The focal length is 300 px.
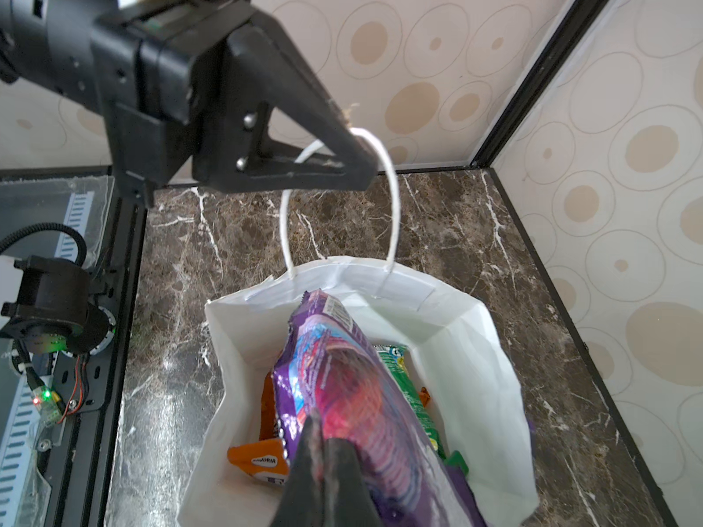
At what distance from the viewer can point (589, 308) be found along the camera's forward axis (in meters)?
0.548

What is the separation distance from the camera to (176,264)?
0.470 metres

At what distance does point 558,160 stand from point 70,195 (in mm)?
888

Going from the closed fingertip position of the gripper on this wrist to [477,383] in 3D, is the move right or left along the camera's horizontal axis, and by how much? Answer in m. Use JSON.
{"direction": "right", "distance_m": 0.106}

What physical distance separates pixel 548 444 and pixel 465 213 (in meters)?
0.379

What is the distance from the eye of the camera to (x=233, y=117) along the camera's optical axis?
11.8 centimetres

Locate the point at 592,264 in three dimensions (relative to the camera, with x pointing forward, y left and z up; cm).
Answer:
(53.6, -40.0, 0.0)

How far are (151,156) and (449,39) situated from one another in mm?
542

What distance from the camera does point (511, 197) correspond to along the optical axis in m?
0.681

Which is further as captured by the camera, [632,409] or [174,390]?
[632,409]

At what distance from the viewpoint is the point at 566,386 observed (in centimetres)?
49.5

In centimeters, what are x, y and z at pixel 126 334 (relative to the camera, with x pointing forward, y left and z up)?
(41.0, 33.5, -9.9)

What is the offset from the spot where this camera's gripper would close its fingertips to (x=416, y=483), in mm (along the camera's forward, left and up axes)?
(-4, -29, -11)

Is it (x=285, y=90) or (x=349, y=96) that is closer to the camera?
(x=285, y=90)

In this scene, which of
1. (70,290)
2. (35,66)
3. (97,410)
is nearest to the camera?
(35,66)

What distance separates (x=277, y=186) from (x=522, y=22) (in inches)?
22.29

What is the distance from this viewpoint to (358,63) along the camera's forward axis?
1.591ft

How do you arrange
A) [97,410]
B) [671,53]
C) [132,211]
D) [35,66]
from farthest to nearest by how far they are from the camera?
[132,211]
[671,53]
[97,410]
[35,66]

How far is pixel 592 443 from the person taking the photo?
0.464 m

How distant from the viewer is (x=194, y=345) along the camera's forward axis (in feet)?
1.383

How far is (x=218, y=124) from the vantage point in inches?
4.72

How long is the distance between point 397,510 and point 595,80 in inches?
25.59

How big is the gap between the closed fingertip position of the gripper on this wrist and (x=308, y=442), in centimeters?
1.7

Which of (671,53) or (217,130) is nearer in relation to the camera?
(217,130)

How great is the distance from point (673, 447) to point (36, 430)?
85.4 centimetres

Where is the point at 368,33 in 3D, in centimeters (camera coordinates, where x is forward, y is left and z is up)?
(45.0, -2.3, 32.8)

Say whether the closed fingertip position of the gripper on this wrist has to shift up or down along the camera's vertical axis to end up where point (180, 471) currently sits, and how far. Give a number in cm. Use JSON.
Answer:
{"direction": "down", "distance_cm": 19.5}
